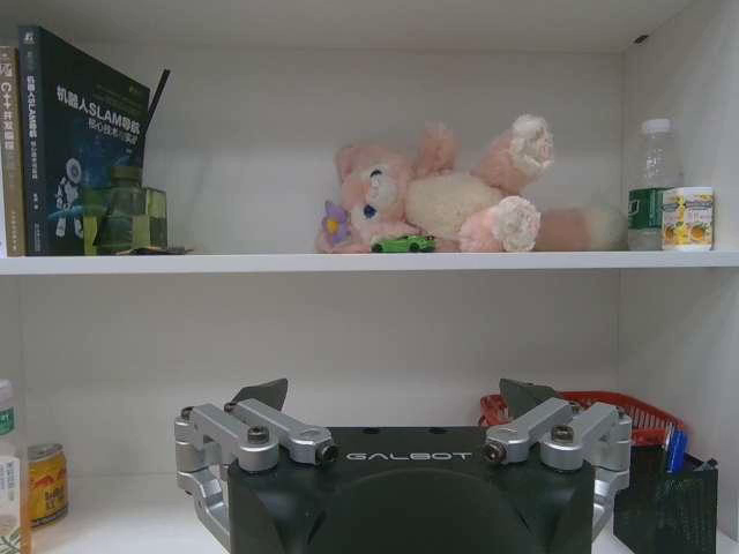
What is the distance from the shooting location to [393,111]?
0.71 metres

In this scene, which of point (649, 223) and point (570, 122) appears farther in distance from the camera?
point (570, 122)

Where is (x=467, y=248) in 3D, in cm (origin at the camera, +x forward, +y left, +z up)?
(57.0, -12.0, 4.4)

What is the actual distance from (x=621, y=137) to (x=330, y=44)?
490mm

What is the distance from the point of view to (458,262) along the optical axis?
0.49 meters

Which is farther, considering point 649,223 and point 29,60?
point 649,223

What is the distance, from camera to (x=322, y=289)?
2.372 ft

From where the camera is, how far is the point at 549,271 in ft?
2.45

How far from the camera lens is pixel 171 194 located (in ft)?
2.29

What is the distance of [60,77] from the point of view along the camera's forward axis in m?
0.53

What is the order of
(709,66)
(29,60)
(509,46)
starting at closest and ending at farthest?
(29,60) < (709,66) < (509,46)

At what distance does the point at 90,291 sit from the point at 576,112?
2.696 feet

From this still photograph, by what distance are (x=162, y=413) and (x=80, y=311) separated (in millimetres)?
204

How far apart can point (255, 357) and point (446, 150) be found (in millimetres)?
428

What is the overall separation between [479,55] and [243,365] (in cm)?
61.8

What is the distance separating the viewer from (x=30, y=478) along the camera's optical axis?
56.6cm

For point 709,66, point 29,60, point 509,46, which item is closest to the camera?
point 29,60

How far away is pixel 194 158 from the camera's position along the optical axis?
2.292 ft

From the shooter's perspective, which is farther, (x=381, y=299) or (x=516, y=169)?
(x=381, y=299)

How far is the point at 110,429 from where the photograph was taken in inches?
28.12

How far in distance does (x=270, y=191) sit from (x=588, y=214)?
1.599 feet

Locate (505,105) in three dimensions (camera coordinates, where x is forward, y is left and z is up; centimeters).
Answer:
(72.4, -21.4, 28.5)

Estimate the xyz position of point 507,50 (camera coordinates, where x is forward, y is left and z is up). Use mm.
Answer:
(709, -213, 367)
